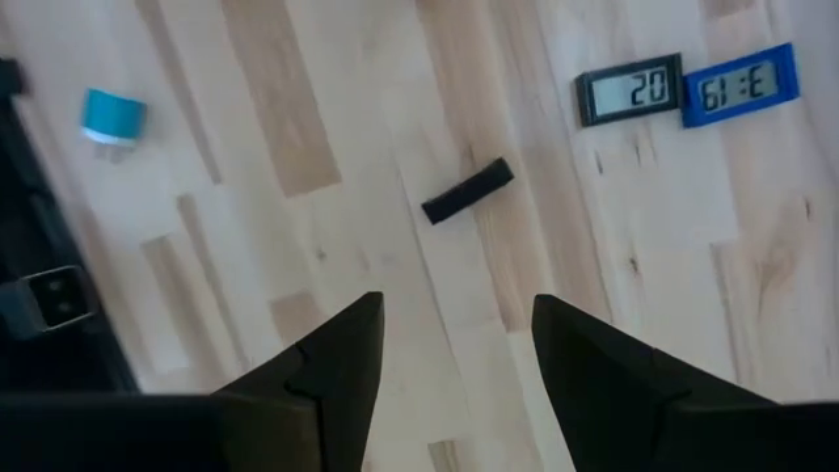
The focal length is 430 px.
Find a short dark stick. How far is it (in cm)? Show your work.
Location: (468, 192)
Edges: (428, 216), (509, 166)
Size in pixels = √((509 - 428)² + (216 - 166)²) = 95 px
Actual size ≈ 6.2 cm
Depth = focal length · actual size / size in pixels = 430 · 6.2 / 95 = 28.1 cm
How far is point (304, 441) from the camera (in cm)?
5.4
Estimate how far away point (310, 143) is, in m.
0.316
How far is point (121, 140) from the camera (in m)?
0.308
